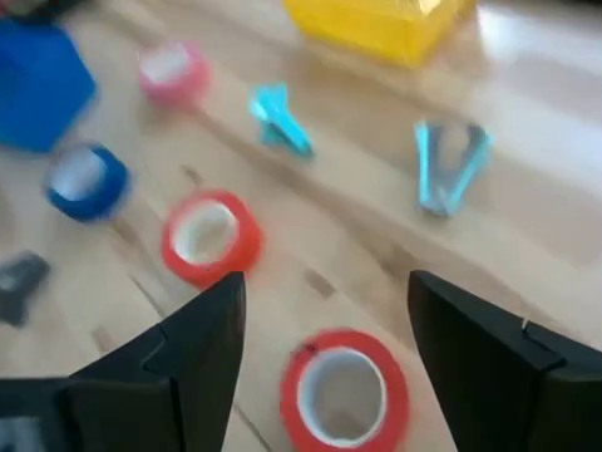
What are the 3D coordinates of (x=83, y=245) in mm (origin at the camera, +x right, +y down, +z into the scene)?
(-168, 15, 314)

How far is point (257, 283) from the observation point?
257 mm

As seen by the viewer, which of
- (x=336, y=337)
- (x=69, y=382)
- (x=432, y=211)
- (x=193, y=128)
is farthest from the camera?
(x=193, y=128)

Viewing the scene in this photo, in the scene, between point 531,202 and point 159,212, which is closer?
point 531,202

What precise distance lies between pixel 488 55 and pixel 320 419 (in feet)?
0.883

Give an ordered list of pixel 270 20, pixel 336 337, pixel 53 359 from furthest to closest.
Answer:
pixel 270 20, pixel 53 359, pixel 336 337

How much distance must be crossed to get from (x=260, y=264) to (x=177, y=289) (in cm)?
5.9

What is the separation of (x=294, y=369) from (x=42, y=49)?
0.387 m

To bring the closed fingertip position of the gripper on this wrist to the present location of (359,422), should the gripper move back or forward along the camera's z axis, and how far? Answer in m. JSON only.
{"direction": "forward", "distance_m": 0.096}

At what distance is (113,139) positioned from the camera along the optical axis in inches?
14.40

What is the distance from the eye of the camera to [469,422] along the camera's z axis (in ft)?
0.258

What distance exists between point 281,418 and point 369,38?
0.891 ft

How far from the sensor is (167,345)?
66 mm

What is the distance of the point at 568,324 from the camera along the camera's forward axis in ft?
0.662

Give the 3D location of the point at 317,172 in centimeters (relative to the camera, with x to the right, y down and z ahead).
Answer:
(1.2, -3.7, 28.6)

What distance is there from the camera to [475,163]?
0.835 ft

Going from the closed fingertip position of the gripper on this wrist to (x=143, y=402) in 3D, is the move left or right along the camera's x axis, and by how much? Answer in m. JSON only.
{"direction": "left", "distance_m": 0.029}

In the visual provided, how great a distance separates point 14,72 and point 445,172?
1.484ft

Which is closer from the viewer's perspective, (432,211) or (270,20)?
(432,211)

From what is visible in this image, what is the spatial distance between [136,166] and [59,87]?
0.383 ft

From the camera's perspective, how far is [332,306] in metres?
0.237

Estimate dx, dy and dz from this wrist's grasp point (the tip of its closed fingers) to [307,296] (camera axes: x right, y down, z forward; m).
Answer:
(-0.006, 0.024, 0.135)

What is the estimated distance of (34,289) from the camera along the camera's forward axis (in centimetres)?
30.1

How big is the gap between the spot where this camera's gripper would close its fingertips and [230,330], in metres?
0.034

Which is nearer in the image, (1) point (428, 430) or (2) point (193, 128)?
(1) point (428, 430)

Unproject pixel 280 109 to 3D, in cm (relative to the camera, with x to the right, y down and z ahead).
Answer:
(-1.4, -8.0, 28.2)

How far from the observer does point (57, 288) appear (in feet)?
0.984
